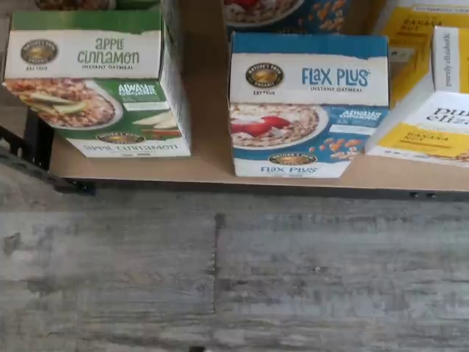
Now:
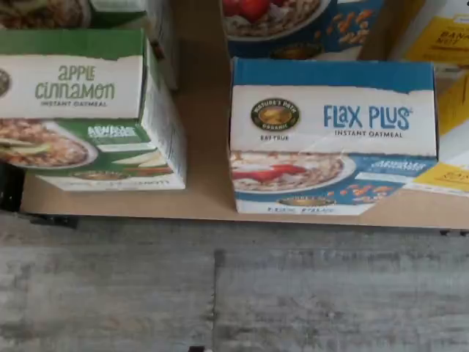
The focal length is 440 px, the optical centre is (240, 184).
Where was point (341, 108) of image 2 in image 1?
[316, 70]
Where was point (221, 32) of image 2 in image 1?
[221, 21]
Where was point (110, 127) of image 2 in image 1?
[136, 85]
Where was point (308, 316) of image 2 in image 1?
[297, 270]
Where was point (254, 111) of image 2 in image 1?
[248, 72]
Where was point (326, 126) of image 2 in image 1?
[304, 84]
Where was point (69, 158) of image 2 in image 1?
[99, 118]
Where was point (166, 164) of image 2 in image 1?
[177, 126]
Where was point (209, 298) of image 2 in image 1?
[211, 256]
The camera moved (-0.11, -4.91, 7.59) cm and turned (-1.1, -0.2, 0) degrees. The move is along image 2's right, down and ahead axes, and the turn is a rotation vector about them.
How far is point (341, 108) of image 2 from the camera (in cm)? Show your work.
In image 1: (316, 70)
Lens distortion: small
Corrected for the turn = (316, 70) rotated by (1.1, 0.2, 0) degrees = (318, 61)
Disparity in y = 61 - 108 = -47 px
Pixels from centre = 61 - 184 = -123 px
Depth = (focal length × move down - pixels from centre × move ahead) / disparity = (440 × (-4.91) - (-123) × 7.59) / (-47) = (-2160.4 - (-933.57)) / (-47) = -1226.83 / (-47) = 26.1 cm
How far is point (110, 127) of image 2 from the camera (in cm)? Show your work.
In image 1: (136, 85)
Lens distortion: small
Corrected for the turn = (136, 85) rotated by (1.1, 0.2, 0) degrees = (137, 76)
Disparity in y = 76 - 127 = -51 px
Pixels from centre = 76 - 184 = -108 px
Depth = (focal length × move down - pixels from centre × move ahead) / disparity = (440 × (-4.91) - (-108) × 7.59) / (-51) = (-2160.4 - (-819.72)) / (-51) = -1340.68 / (-51) = 26.3 cm
